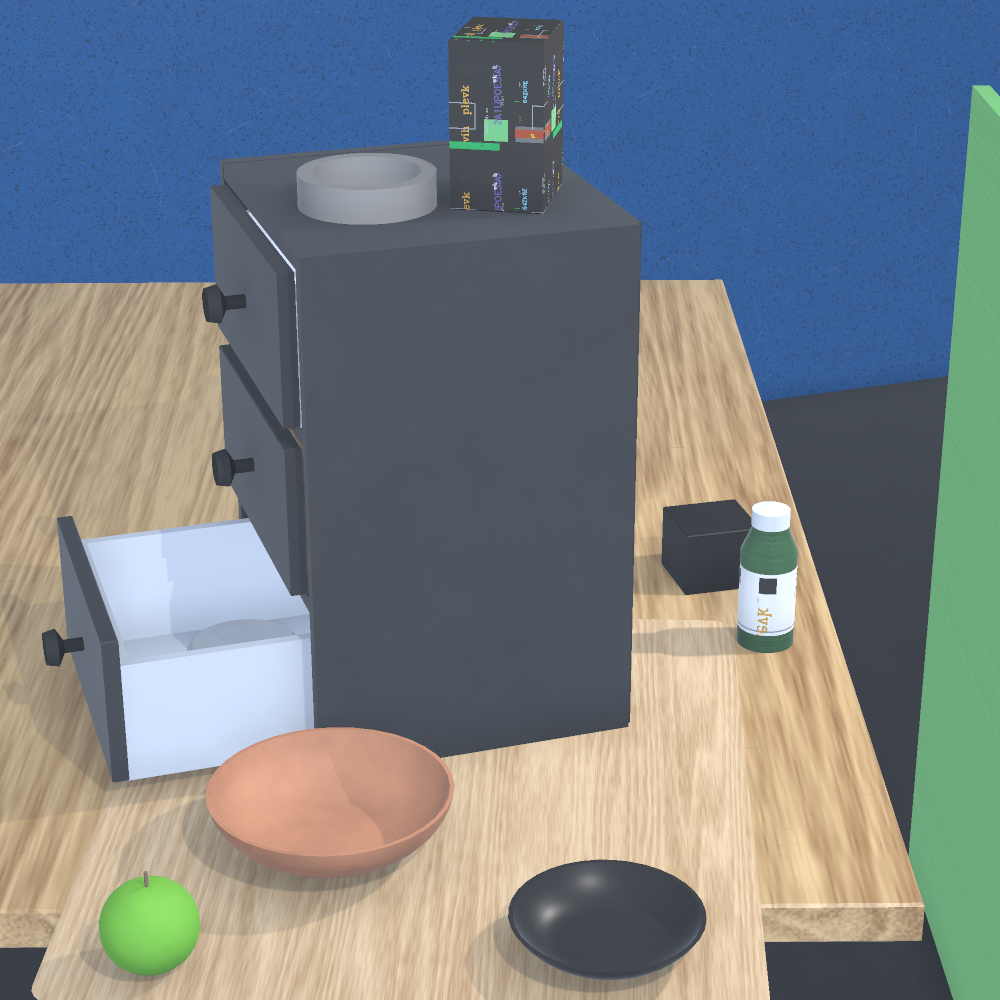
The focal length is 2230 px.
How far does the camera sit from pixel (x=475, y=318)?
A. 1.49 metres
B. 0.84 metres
A
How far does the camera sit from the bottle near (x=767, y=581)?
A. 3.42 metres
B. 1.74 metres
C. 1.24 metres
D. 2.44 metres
B
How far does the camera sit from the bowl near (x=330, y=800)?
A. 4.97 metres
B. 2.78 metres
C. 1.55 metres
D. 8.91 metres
C
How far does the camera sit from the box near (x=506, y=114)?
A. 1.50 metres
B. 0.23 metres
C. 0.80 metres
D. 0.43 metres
A
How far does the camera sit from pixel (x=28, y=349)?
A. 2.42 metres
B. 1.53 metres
A
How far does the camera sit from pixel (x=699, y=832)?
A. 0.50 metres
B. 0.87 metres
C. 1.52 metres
C
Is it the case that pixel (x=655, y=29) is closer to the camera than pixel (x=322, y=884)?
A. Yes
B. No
B
